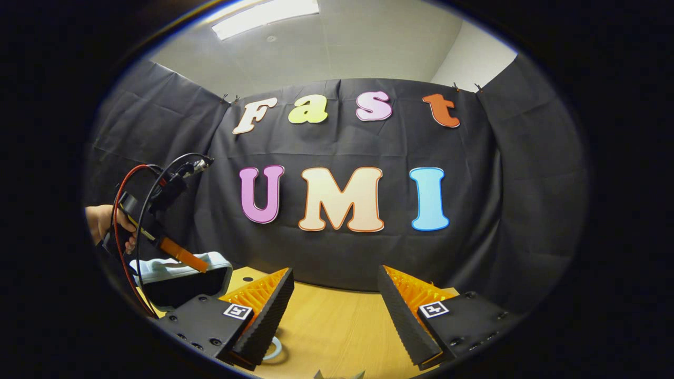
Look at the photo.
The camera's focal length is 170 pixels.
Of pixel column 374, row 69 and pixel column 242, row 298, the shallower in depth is pixel column 242, row 298.
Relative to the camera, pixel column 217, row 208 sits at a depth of 81.8cm.
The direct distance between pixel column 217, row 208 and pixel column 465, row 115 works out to 157.4cm.
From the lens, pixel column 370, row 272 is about 64.0cm away.
